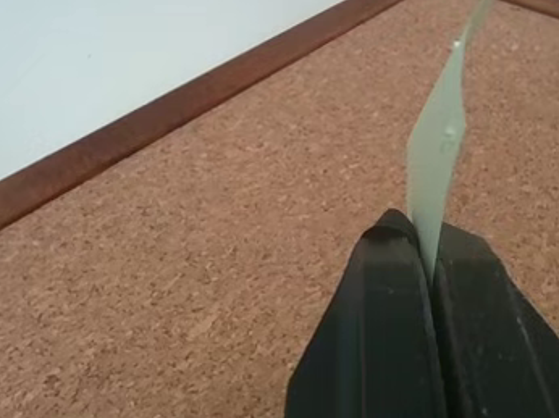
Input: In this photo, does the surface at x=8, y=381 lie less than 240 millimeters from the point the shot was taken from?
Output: Yes.
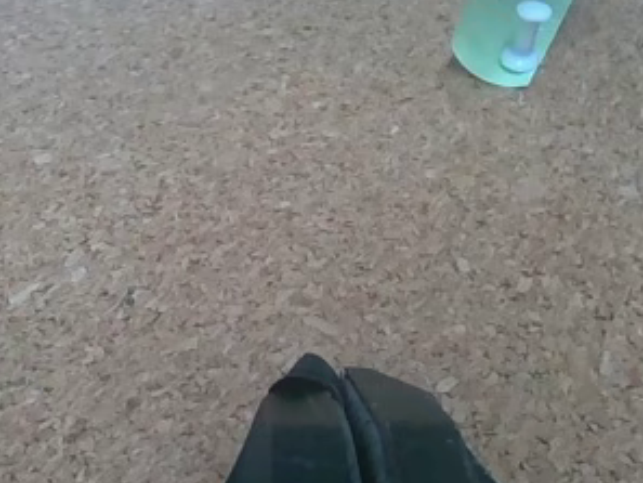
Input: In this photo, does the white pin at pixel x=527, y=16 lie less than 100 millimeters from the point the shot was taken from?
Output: No.
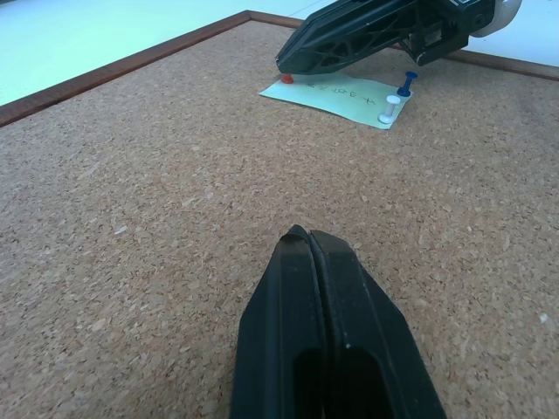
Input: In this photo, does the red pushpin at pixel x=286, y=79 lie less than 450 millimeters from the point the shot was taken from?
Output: Yes.
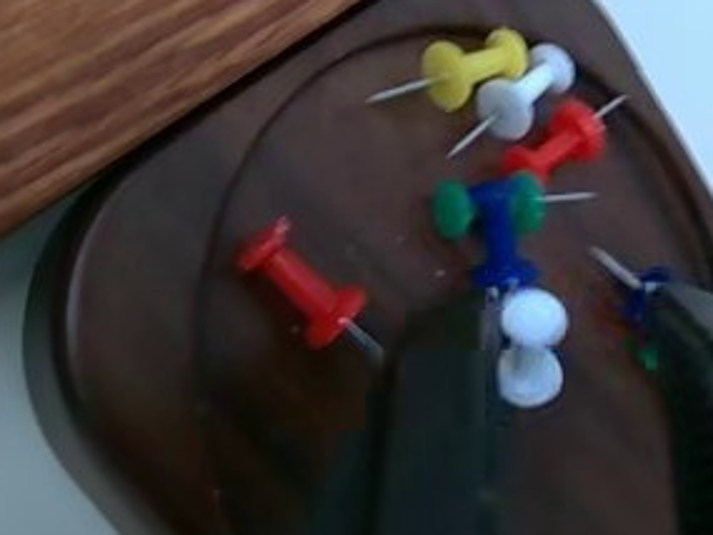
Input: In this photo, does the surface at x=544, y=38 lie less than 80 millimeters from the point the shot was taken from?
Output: No.
